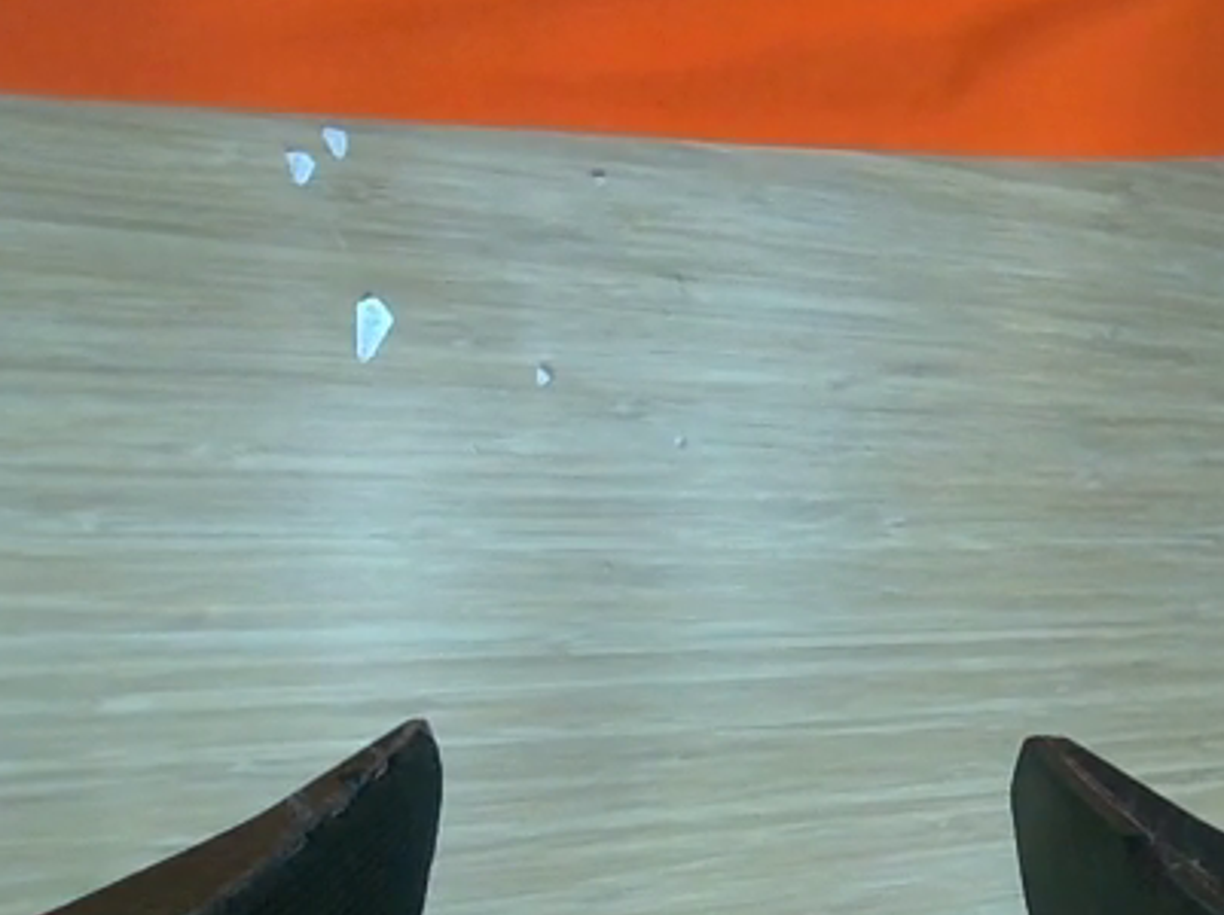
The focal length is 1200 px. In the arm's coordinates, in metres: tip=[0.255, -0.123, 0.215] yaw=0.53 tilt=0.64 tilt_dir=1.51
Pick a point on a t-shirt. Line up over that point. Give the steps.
T-shirt: at (1054, 13)
Spot straight below the gripper: (451, 433)
Gap right in the image ≈ 0.179 m
Gap up in the image ≈ 0.111 m
Image right, in the arm's axes = (cos(yaw), sin(yaw)) = (cos(0.53), sin(0.53)) = (0.863, 0.506)
Image up, in the arm's axes = (-sin(yaw), cos(yaw)) = (-0.506, 0.863)
Move = gap right · image right + gap up · image up = 0.179 · (0.863, 0.506) + 0.111 · (-0.506, 0.863) = (0.098, 0.186) m
New position = tip + move = (0.255, -0.123) + (0.098, 0.186) = (0.353, 0.063) m
Length of the move = √(0.098² + 0.186²) = 0.210 m
Lined up already (within 0.02 m)? 0.210 ≥ 0.02, so no
